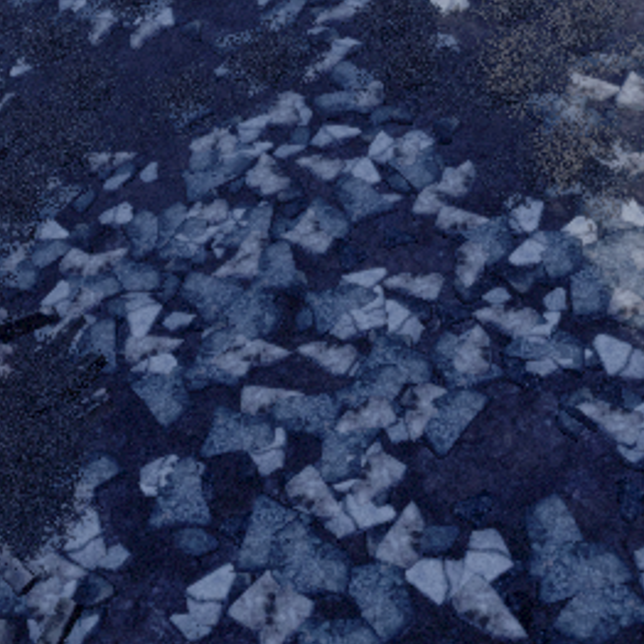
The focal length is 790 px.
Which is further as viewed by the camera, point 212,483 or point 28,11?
point 28,11

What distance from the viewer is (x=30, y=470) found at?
6106 mm

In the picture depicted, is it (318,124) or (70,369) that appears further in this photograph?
(318,124)

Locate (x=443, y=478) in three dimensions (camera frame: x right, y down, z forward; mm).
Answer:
(895, 1181, 5713)

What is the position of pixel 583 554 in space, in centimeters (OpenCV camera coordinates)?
(174, 157, 510)

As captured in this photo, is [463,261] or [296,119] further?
[296,119]

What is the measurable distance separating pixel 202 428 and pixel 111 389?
899 millimetres

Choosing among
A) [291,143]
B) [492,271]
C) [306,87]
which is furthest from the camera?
[306,87]

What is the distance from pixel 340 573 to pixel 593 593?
5.47ft

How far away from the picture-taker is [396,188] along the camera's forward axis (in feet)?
25.3

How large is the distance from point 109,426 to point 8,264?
231cm

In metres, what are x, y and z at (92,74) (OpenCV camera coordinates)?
(-2.63, -2.73, 9.43)

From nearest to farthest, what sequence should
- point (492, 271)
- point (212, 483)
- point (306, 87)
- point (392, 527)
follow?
point (392, 527)
point (212, 483)
point (492, 271)
point (306, 87)

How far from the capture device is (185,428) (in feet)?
20.7

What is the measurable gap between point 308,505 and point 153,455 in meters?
1.40

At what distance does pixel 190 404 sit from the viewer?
6378 millimetres

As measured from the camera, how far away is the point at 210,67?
31.2 ft

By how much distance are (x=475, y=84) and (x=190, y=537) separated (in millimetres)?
5593

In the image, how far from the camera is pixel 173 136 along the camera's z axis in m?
8.65

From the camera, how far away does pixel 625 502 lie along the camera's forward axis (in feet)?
17.6

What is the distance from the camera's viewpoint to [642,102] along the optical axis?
7.94m

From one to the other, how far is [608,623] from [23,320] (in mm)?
5360

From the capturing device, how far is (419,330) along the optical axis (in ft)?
21.5
